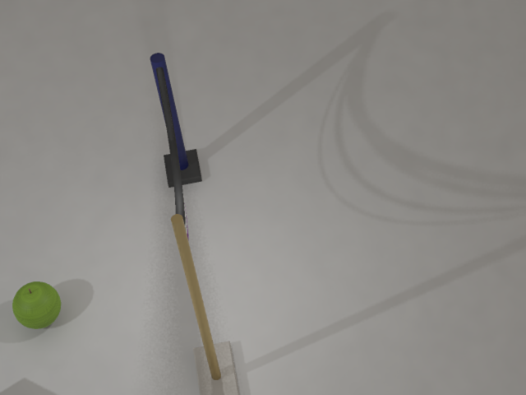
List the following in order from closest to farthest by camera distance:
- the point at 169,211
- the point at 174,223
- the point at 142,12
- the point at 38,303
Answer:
1. the point at 174,223
2. the point at 38,303
3. the point at 169,211
4. the point at 142,12

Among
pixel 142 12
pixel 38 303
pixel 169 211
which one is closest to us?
pixel 38 303

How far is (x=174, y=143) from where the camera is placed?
1.487m

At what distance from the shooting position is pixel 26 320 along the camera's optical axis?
1.521 m

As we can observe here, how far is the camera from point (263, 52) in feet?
6.304

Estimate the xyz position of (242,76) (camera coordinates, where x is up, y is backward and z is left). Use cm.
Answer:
(22.9, -188.5, 4.0)

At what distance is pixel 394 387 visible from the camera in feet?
4.738

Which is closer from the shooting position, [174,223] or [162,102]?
[174,223]

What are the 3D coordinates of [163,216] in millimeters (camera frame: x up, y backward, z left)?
(-33, -1684, 167)

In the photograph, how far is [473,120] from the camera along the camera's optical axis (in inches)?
69.30

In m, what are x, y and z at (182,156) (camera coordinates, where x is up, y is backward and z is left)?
(0.070, -1.704, 0.137)

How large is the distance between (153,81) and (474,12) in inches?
25.10

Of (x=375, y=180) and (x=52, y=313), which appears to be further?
(x=375, y=180)

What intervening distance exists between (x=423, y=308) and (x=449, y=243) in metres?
0.130

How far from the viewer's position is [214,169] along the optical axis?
1.741m

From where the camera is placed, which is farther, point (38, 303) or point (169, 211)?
point (169, 211)

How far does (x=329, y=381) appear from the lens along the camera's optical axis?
1459mm

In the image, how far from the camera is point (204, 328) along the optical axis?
135.1cm

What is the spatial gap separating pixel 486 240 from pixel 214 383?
49.2cm

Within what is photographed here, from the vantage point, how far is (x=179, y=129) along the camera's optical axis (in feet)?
5.441

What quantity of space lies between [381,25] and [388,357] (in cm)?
73.7

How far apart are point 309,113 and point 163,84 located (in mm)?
360

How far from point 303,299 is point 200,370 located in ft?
0.661
